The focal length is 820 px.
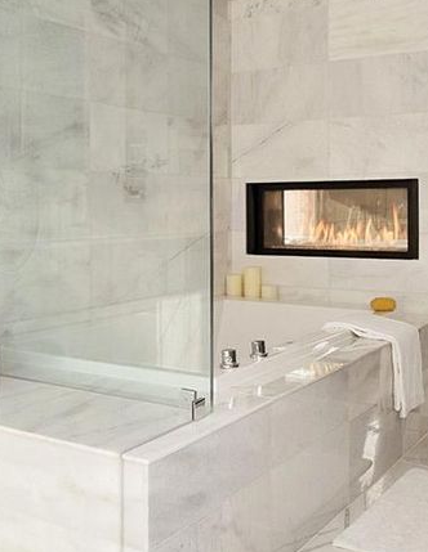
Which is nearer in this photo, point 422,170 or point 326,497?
point 326,497

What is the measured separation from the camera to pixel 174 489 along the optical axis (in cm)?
189

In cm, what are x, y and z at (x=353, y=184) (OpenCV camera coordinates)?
(73, -48, 429)

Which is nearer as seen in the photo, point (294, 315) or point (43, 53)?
point (43, 53)

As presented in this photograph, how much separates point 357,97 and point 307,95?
28 cm

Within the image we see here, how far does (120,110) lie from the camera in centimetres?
190

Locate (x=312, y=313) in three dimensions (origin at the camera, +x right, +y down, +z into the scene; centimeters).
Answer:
(49, 18, 412)

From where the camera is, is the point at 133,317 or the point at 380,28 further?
the point at 380,28

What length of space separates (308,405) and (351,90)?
2.20 metres

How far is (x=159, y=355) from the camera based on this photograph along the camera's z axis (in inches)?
80.3

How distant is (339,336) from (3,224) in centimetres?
198

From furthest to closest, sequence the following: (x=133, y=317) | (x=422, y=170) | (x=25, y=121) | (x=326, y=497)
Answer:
1. (x=422, y=170)
2. (x=326, y=497)
3. (x=133, y=317)
4. (x=25, y=121)

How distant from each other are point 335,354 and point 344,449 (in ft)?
1.11

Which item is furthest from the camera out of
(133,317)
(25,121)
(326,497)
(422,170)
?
(422,170)

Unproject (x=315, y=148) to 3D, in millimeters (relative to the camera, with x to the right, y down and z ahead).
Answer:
(541, -684, 4366)

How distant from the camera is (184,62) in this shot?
209 cm

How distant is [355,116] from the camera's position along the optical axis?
4.24 meters

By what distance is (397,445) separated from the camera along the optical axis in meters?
3.38

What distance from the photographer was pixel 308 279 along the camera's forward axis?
176 inches

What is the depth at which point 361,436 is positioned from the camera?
2979 millimetres

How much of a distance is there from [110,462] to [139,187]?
0.64 metres

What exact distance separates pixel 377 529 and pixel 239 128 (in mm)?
2553

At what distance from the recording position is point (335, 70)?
4262mm
